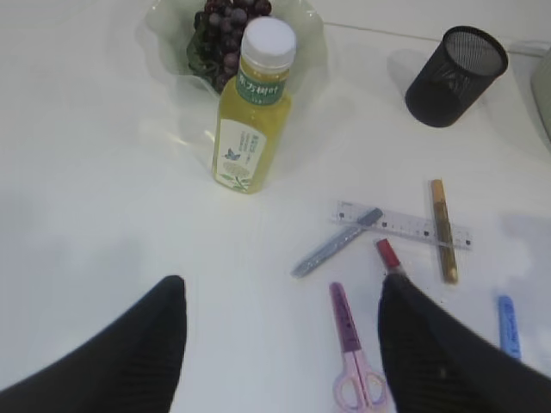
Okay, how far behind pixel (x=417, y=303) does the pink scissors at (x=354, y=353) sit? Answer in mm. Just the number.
314
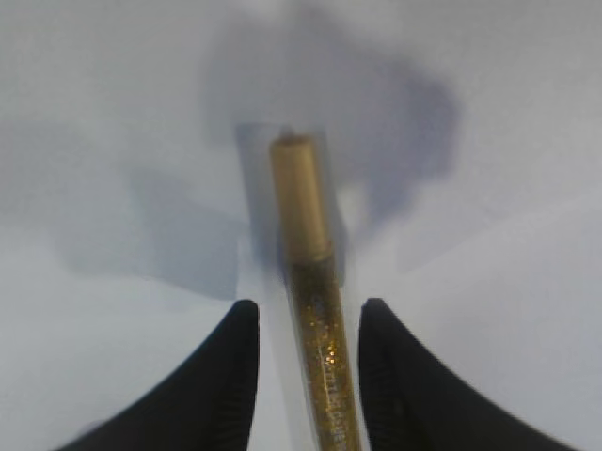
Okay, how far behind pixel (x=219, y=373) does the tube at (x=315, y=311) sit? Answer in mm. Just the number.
44
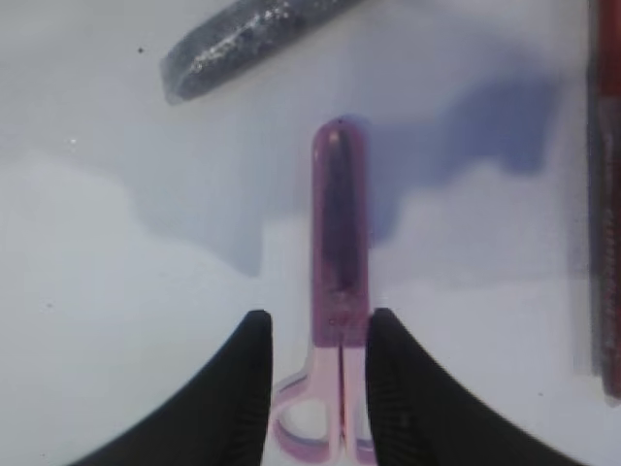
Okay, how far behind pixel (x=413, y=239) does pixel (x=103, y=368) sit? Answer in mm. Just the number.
25
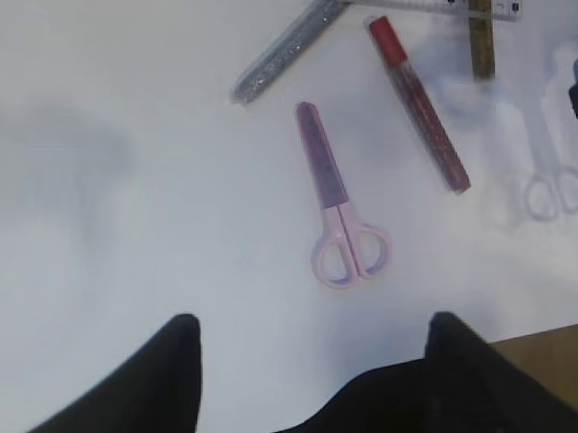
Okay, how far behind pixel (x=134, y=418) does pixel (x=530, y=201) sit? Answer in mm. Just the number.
305
